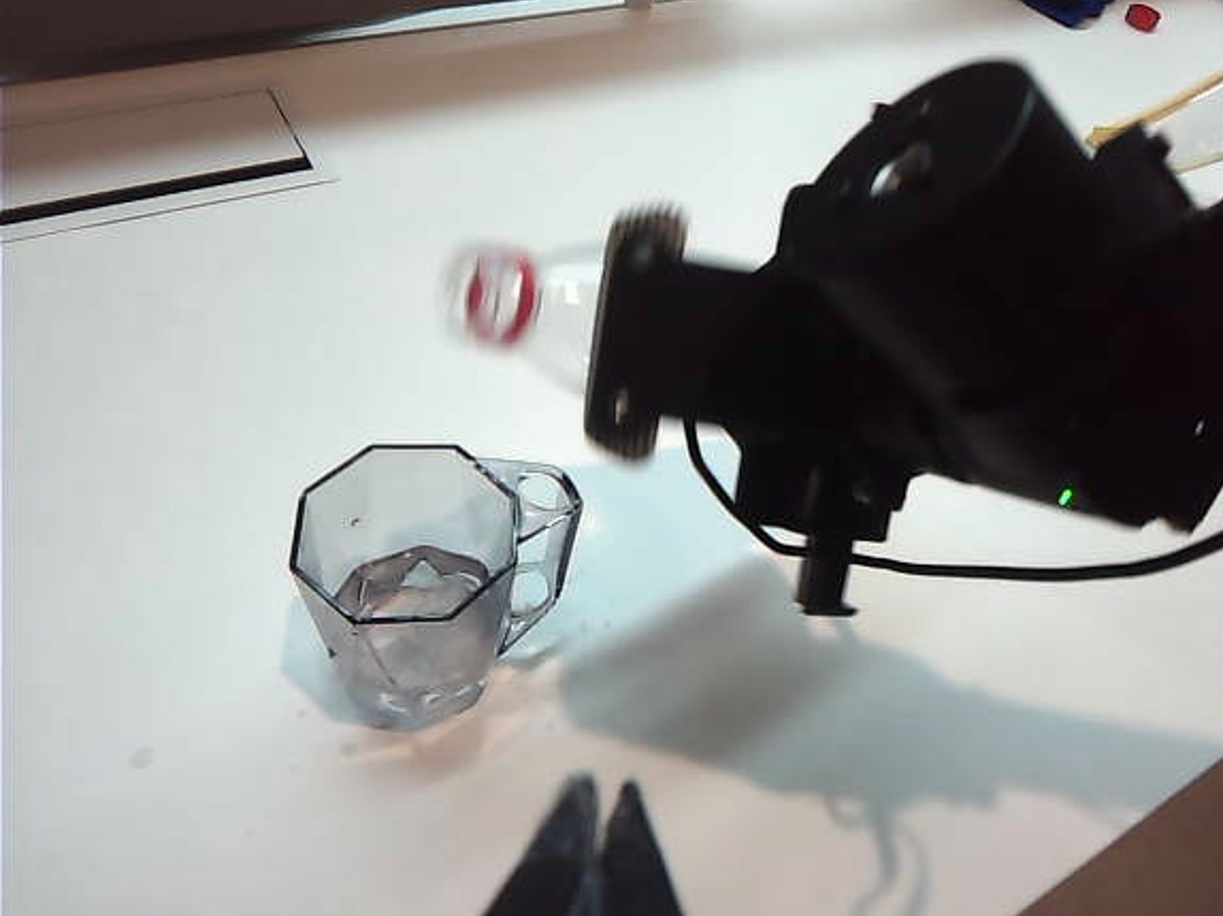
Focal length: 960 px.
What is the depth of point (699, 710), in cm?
43.6
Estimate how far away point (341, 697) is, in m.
0.413
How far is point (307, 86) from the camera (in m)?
0.681
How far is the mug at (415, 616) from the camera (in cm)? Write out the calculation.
True span ≈ 12.2 cm
Opposite edges: (392, 725), (452, 446)
Span in the image = √((452 - 392)² + (725 - 446)²) = 285 px
Depth = focal length · true span / span in the image = 960 · 12.2 / 285 = 41.1 cm
